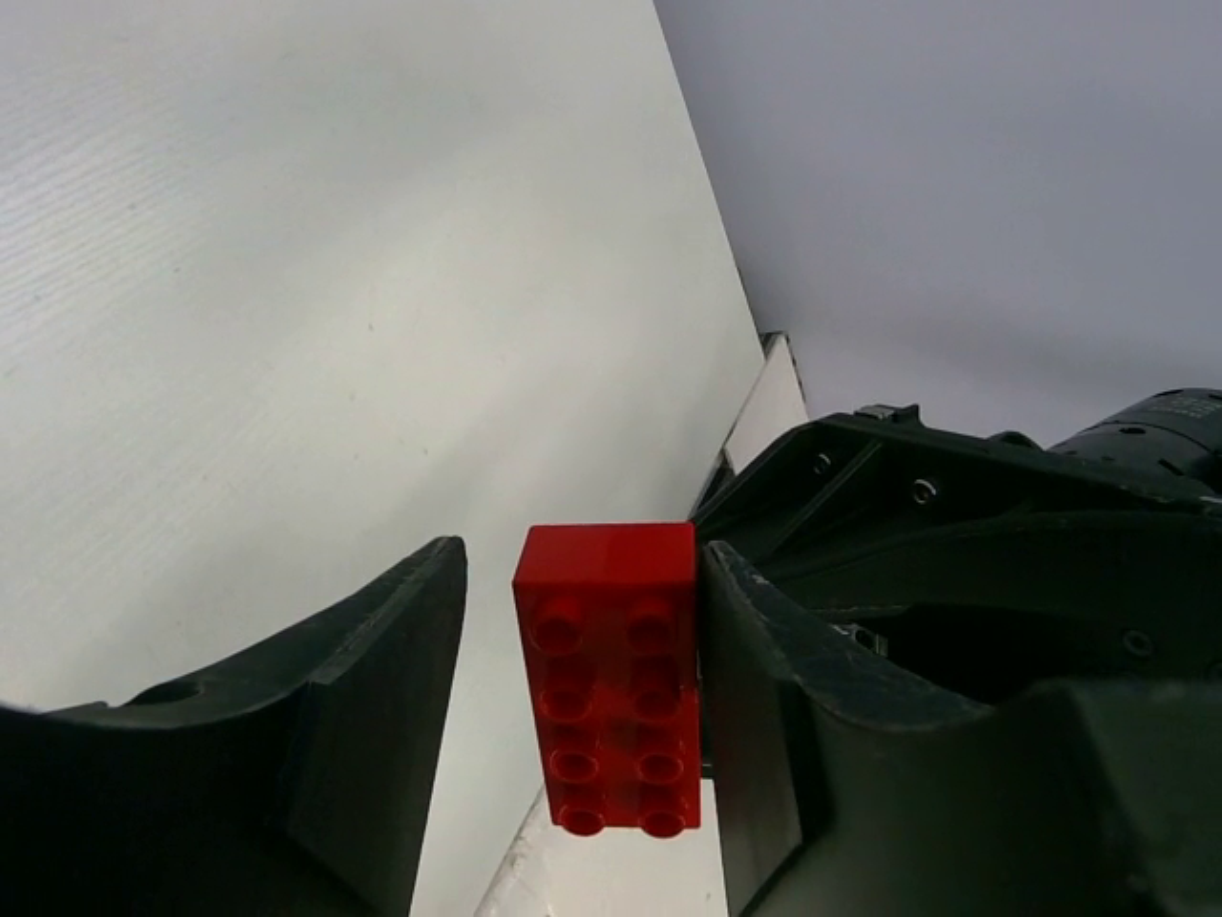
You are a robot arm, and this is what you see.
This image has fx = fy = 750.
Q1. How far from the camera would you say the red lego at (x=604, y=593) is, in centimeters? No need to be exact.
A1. 13 cm.

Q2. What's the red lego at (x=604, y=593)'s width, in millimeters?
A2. 30 mm.

